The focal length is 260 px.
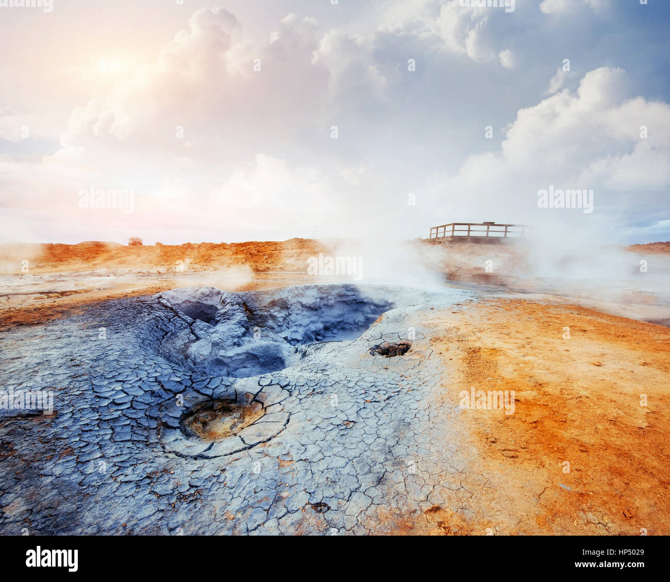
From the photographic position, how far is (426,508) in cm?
200

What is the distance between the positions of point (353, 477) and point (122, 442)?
2231 mm

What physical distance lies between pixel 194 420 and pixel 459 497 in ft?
9.51

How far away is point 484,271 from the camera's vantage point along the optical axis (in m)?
14.6

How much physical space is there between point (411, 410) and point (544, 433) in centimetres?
128

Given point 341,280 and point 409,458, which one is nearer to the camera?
point 409,458

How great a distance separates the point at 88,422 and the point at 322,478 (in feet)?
7.98

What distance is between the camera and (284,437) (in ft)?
9.00

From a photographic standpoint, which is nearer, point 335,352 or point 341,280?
point 335,352

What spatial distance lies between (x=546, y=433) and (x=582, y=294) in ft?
29.6

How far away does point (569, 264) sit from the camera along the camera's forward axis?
53.3 ft

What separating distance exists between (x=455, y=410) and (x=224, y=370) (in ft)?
13.7

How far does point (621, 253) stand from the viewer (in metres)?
18.2

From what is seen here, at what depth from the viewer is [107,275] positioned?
12.3 metres

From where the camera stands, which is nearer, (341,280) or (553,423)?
(553,423)

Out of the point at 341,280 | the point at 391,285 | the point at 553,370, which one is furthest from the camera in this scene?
the point at 341,280

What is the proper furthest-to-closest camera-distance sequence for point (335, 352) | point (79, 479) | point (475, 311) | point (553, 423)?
point (475, 311) > point (335, 352) > point (553, 423) > point (79, 479)

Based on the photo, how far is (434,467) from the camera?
2.36 meters

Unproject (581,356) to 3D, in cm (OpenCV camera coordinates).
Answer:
(373, 100, 396)

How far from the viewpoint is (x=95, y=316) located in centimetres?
488

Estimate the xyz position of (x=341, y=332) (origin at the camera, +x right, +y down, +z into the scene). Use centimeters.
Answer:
(22, 134, 841)

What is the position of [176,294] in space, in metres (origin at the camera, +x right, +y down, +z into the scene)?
(-3.83, 0.07, 6.34)

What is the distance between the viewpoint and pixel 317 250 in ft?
63.9
